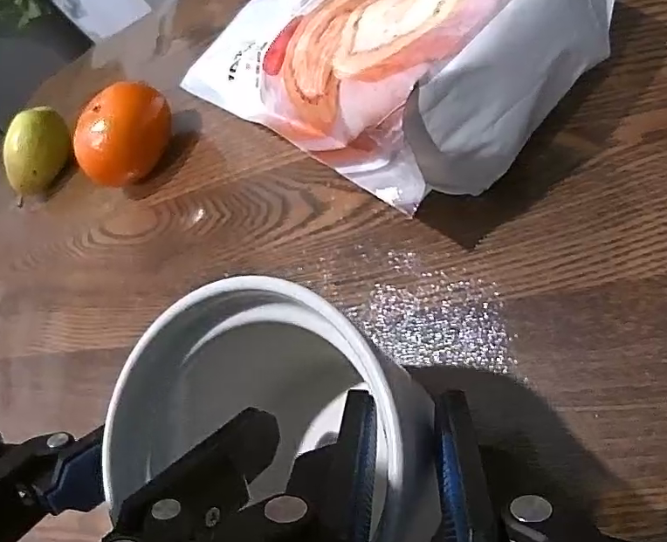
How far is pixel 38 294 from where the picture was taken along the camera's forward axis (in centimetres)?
32.0

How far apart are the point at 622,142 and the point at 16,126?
1.269 ft

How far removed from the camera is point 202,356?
0.466 feet

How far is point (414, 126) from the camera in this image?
148mm

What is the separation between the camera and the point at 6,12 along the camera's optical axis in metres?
1.021

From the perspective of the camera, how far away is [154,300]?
25.0cm

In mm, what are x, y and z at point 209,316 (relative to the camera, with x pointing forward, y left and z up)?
(137, 32, -12)

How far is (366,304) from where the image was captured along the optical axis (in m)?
0.190

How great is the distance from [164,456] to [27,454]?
1.59 inches

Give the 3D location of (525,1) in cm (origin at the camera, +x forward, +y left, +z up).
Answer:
(13.7, -5.4, 8.0)

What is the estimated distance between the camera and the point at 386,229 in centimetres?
19.9

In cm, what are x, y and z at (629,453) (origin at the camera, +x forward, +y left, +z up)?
(12.5, -8.0, -5.1)

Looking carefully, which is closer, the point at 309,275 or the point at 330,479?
the point at 330,479

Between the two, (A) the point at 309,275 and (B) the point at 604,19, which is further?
(A) the point at 309,275

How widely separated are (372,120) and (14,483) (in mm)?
145

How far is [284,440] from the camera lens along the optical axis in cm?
16.4

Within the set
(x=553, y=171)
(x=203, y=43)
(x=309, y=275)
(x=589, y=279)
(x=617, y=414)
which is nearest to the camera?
(x=617, y=414)

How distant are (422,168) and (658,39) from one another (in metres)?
0.122

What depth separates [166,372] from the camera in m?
0.143

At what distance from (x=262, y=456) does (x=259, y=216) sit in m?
0.130

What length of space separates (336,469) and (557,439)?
0.079 meters

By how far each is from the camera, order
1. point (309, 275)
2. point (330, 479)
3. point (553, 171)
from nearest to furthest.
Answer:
point (330, 479) → point (553, 171) → point (309, 275)
